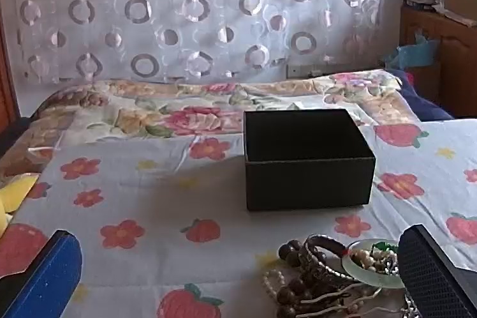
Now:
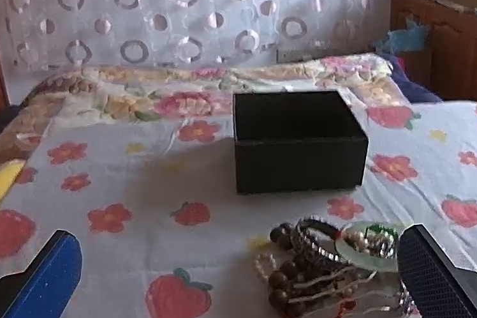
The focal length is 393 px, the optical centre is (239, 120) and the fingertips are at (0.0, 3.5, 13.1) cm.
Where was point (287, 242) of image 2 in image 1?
[295, 259]
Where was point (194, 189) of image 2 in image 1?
[205, 206]
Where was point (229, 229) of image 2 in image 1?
[239, 246]
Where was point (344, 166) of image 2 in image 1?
[352, 185]
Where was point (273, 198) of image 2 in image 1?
[282, 216]
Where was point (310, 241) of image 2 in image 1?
[318, 259]
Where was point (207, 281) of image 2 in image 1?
[217, 297]
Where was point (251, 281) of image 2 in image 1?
[260, 297]
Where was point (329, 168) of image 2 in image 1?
[337, 187]
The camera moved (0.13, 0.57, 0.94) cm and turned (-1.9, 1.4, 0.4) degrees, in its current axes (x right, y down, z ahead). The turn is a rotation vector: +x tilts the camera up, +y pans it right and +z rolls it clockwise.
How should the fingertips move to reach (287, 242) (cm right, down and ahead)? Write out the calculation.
Match in image 1: (295, 259)
Lens distortion: small
Without the rotation = (295, 259) rotated by (1.9, -1.4, -0.4) degrees = (286, 244)
Disparity in y = 244 - 242 = 2 px, too small to triangulate
Depth ≈ 29.3 cm
Right of the camera ≈ 3.7 cm
Down from the camera ≈ 9.4 cm
Offset = (right, down, depth) - fingertips = (3.7, 9.4, 29.3) - (0.0, 3.5, 13.1) = (3.7, 5.9, 16.2) cm
Between the fingers? no
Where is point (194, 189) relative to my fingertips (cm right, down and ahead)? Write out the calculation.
Match in image 1: (205, 206)
Lens distortion: small
Without the rotation = (205, 206) rotated by (1.9, -1.4, -0.4) degrees = (196, 193)
Disparity in y = 193 - 189 = 4 px, too small to triangulate
Depth ≈ 39.4 cm
Right of the camera = (x - centre x) × depth / focal length = (194 - 239) × 39.4 / 393 = -4.5 cm
Down from the camera = (y - centre y) × depth / focal length = (189 - 120) × 39.4 / 393 = 6.9 cm
Offset = (right, down, depth) - fingertips = (-4.5, 6.9, 39.4) - (0.0, 3.5, 13.1) = (-4.5, 3.4, 26.3) cm
Between the fingers? no
